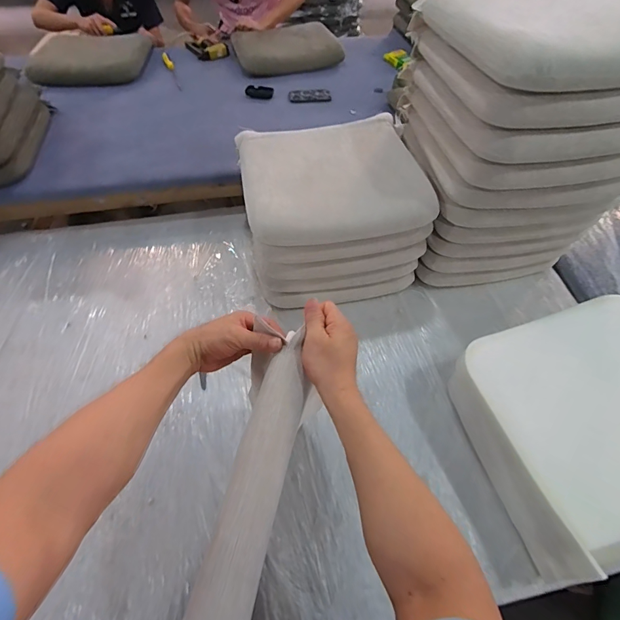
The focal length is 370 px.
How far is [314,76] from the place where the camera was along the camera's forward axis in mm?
1533

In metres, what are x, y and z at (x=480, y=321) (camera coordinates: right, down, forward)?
(0.479, 0.032, 1.035)

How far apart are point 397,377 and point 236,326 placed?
0.57m

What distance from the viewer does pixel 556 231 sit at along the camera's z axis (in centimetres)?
93.4

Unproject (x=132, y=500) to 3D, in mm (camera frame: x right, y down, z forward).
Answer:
(-370, 396, 764)

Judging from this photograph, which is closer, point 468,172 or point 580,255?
point 468,172

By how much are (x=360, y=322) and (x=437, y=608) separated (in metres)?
0.74

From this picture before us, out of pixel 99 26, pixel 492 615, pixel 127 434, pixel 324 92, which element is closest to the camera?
pixel 492 615

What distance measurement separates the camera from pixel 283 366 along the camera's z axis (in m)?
0.47

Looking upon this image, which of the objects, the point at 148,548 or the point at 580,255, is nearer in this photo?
the point at 148,548

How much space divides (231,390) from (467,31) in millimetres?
889

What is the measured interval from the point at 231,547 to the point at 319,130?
970 millimetres

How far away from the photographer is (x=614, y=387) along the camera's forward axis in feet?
2.31

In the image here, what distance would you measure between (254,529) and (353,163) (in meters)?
0.80

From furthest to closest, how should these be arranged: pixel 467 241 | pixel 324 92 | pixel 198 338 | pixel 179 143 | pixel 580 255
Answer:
pixel 324 92
pixel 179 143
pixel 580 255
pixel 467 241
pixel 198 338

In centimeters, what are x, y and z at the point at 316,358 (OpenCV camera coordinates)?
(0.8, 6.1, 46.5)

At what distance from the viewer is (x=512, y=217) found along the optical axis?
34.49 inches

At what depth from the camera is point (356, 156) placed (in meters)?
0.92

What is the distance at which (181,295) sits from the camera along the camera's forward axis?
3.527ft

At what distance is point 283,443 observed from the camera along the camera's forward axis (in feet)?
1.42

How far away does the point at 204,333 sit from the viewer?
492mm

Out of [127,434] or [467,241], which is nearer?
[127,434]

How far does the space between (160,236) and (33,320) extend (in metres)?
0.43
